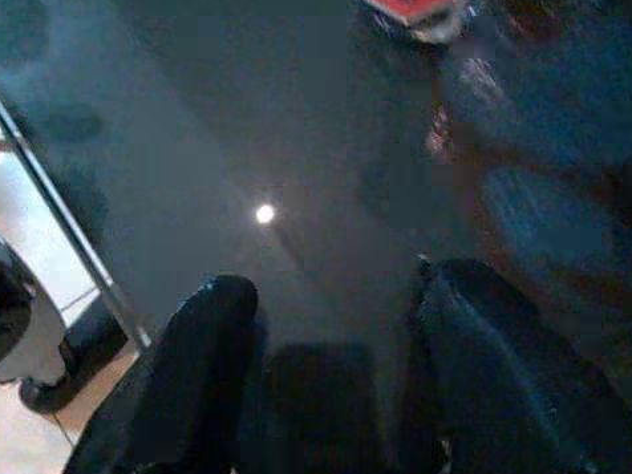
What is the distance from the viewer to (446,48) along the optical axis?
134 millimetres

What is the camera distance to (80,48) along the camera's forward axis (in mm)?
144

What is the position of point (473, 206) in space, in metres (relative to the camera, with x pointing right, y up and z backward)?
(0.036, 0.007, -0.122)

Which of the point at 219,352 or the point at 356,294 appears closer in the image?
the point at 219,352

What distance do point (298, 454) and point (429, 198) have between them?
0.206ft

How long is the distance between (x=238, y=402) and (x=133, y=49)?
105 mm

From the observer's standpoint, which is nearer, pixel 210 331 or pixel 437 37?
pixel 210 331

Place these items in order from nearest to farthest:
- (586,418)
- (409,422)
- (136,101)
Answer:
(586,418), (409,422), (136,101)

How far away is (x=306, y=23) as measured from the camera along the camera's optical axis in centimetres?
13.7

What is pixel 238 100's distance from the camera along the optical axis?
5.37 inches

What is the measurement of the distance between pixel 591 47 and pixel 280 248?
9.0cm

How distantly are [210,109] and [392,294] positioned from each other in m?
0.066

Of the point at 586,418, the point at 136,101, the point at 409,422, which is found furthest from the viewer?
the point at 136,101

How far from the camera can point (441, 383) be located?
90mm

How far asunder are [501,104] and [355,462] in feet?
0.290

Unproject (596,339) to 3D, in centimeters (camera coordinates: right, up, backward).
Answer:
(5.9, -2.1, -11.2)

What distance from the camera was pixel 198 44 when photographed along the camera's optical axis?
0.469 ft

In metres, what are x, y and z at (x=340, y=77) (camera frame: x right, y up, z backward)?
(0.006, 0.040, -0.134)

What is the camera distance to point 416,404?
10.9 centimetres

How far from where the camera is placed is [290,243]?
0.401 ft

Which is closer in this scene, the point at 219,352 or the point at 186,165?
the point at 219,352

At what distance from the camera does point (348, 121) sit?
13.0 cm

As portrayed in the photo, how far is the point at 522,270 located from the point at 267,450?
0.066 m
